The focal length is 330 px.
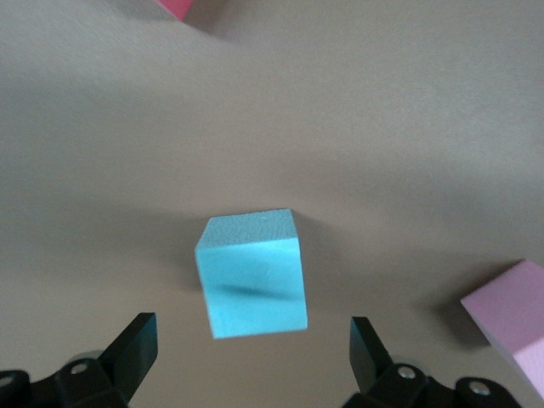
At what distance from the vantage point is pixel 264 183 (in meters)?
0.234

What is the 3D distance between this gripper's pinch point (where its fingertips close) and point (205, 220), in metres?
0.102

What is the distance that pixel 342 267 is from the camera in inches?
10.01

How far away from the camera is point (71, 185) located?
0.233 metres

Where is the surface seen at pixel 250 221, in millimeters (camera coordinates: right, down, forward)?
(-16, 9, 223)

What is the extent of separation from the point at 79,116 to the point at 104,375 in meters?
0.181

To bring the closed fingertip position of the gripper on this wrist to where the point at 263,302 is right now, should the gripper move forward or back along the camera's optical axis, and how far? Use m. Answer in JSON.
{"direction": "forward", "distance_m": 0.029}

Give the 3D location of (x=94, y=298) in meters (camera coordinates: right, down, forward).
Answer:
(-0.143, 0.073, 0.260)

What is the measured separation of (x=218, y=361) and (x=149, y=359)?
0.151 m

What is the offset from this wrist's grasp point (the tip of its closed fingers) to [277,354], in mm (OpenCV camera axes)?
(13, 62, 114)

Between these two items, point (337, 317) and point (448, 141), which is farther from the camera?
point (337, 317)

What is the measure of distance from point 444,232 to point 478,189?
0.127 feet

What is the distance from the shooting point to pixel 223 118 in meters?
0.220

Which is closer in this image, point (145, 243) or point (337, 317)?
point (145, 243)

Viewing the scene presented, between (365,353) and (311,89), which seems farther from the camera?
(311,89)

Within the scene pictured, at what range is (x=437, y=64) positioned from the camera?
8.36 inches

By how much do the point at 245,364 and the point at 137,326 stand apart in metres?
0.173

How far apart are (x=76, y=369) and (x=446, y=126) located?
0.242m

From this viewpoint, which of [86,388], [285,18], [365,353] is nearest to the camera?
[86,388]

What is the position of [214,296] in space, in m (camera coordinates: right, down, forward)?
(-0.035, 0.052, 0.192)

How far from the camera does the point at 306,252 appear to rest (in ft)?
0.820

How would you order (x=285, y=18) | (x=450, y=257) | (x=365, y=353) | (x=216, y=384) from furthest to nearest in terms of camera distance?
(x=216, y=384) > (x=450, y=257) > (x=285, y=18) > (x=365, y=353)

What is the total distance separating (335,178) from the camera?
23.4 centimetres

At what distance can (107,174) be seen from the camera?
23.1 cm

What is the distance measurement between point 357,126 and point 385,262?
0.106 metres

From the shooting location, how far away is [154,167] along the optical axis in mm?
230

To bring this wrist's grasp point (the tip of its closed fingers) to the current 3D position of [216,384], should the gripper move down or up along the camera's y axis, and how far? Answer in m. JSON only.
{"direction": "down", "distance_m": 0.093}
